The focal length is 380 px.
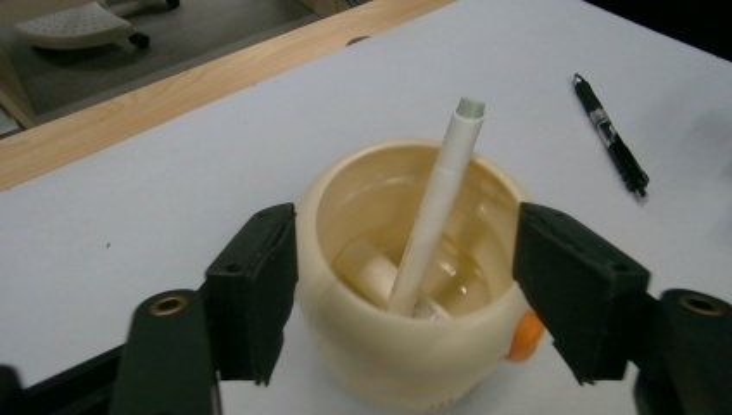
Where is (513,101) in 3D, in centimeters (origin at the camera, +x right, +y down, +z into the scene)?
(13.4, -9.7, 33.9)

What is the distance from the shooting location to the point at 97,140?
1.093 feet

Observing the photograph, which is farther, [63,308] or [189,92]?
[189,92]

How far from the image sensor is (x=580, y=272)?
0.235ft

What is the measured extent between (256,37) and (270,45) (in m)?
1.262

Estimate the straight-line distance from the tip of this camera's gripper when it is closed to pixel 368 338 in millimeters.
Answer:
35

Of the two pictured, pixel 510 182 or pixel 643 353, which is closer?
pixel 643 353

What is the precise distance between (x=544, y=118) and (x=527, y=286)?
279mm

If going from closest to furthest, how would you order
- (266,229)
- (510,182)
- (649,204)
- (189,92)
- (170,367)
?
(170,367)
(266,229)
(510,182)
(649,204)
(189,92)

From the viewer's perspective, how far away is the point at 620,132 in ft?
1.033

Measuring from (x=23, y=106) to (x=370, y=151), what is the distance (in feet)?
4.879

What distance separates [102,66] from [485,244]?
1710 mm

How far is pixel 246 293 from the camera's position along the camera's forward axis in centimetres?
6.7

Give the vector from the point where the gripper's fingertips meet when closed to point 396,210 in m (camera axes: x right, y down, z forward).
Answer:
(0.005, -0.006, 0.076)

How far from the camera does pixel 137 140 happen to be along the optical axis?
30.5cm

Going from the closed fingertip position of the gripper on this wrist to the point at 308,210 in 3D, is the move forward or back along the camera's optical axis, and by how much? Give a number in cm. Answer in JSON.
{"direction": "forward", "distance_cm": 3.0}

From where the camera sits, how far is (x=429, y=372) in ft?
0.391

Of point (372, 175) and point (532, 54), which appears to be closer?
point (372, 175)

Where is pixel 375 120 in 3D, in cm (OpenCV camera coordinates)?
(0.8, -7.5, 32.2)

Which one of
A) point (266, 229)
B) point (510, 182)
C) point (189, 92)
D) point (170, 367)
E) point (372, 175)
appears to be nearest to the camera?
point (170, 367)

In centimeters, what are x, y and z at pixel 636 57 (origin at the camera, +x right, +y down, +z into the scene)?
(27.8, -15.4, 38.3)

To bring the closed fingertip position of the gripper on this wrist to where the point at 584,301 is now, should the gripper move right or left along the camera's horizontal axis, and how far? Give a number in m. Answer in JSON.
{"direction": "right", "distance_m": 0.032}

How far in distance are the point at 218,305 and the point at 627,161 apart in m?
0.315

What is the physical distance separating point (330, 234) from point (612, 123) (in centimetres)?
27.3

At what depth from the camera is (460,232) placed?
179 millimetres

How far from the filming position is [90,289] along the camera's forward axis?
0.228 meters

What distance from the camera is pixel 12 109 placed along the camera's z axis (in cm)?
108.1
